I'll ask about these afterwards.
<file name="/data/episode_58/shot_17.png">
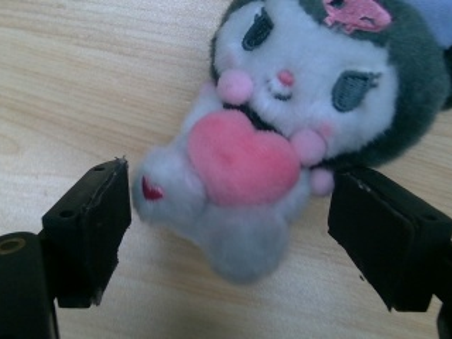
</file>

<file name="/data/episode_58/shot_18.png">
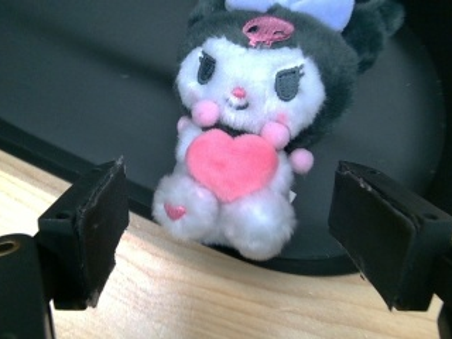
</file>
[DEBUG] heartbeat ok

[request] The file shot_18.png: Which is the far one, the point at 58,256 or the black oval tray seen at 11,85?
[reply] The black oval tray seen at 11,85
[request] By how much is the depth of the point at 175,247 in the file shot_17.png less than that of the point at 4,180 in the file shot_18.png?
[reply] 2cm
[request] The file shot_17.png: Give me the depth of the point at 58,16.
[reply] 12cm
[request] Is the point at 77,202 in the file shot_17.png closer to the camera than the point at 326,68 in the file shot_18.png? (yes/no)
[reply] Yes
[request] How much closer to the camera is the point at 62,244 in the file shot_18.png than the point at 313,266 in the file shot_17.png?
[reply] 7cm
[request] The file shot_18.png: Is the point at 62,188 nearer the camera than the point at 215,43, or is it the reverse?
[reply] The point at 215,43
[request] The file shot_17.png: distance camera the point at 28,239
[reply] 6cm
